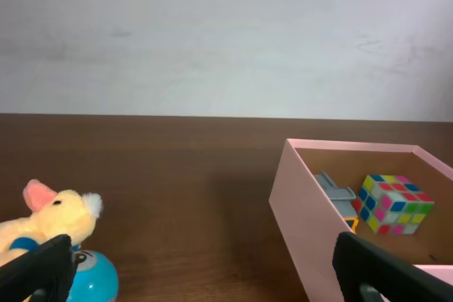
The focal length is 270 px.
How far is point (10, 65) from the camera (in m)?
0.529
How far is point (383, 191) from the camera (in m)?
0.347
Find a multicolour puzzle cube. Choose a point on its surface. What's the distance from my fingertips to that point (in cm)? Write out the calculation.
Where the fingertips would meet: at (204, 248), depth ≈ 9.5 cm
Multicolour puzzle cube: at (393, 205), depth ≈ 33.3 cm
Forward = object depth − fingertip depth = 33.3 − 9.5 = 23.8 cm
Right of the fingertips ≈ 23.1 cm
Down from the fingertips ≈ 3.3 cm
Straight-line distance = √(forward² + right² + down²) = √(23.8² + 23.1² + 3.3²) = 33.3 cm
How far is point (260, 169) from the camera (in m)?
0.474
